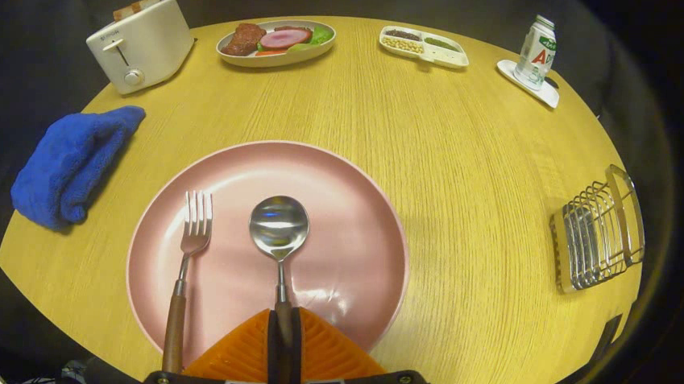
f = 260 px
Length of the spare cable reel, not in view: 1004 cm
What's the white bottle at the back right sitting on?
It's sitting on a small white dish.
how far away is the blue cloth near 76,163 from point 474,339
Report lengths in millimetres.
~409 millimetres
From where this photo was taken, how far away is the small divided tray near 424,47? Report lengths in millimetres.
Looks like 402 millimetres.
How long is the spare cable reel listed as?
1004 cm
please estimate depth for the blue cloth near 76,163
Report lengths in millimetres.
Roughly 166 millimetres from the viewpoint.
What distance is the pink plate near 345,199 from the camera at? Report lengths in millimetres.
The camera is 207 millimetres from the pink plate near 345,199.
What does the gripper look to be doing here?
Handling cutlery at a plate
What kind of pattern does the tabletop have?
It has a light wood grain with fine streaks.
